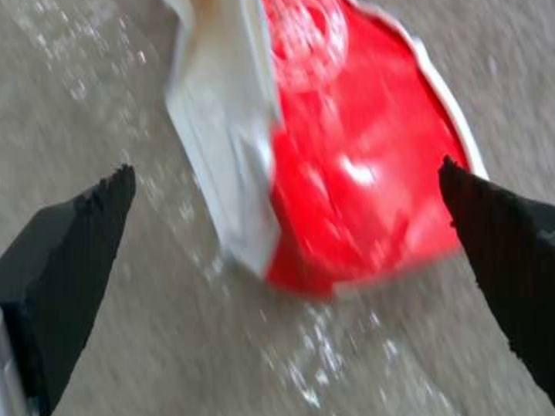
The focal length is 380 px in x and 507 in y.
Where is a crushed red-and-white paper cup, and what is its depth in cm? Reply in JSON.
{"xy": [319, 120], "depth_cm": 13.9}
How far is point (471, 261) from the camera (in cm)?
10.8
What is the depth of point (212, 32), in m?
0.152
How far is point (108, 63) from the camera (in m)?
0.188
